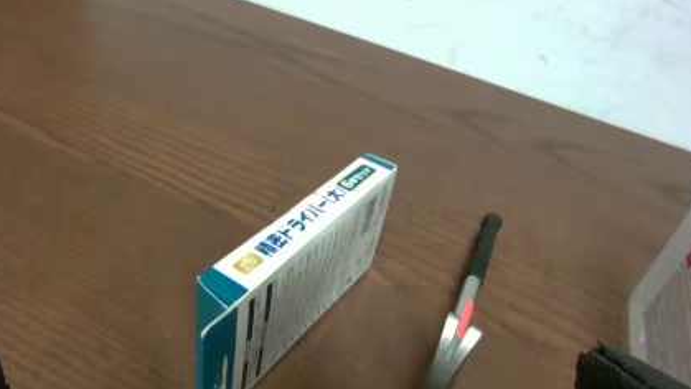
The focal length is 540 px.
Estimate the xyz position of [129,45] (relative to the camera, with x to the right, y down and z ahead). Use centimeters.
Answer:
(-20.6, -14.2, 49.3)

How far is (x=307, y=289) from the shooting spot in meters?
0.260

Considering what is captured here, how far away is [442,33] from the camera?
59.3cm

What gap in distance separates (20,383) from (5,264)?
0.249 ft

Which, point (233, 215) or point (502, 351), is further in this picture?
point (233, 215)

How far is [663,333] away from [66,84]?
1.474 feet

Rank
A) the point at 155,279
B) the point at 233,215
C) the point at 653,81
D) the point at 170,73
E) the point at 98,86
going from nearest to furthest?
the point at 155,279, the point at 233,215, the point at 98,86, the point at 170,73, the point at 653,81

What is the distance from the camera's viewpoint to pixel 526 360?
0.315 metres

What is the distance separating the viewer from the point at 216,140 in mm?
409

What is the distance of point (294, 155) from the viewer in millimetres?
416

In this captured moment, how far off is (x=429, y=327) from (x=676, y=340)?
0.123 m

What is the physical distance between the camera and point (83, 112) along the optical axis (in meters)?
0.398

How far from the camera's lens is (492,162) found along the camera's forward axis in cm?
47.6

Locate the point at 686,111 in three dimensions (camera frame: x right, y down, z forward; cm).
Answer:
(34.4, -8.5, 56.1)

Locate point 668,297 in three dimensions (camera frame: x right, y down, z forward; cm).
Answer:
(17.7, 5.7, 30.5)

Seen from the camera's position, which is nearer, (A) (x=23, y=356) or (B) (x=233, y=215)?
(A) (x=23, y=356)

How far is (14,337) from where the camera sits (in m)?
0.249

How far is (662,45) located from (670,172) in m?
0.123

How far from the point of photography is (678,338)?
27.8 centimetres

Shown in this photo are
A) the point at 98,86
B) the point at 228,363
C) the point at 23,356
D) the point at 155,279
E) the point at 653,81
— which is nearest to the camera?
the point at 228,363

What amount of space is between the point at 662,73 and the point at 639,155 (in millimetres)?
85

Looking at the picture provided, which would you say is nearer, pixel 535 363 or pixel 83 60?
pixel 535 363

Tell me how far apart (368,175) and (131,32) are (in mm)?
357
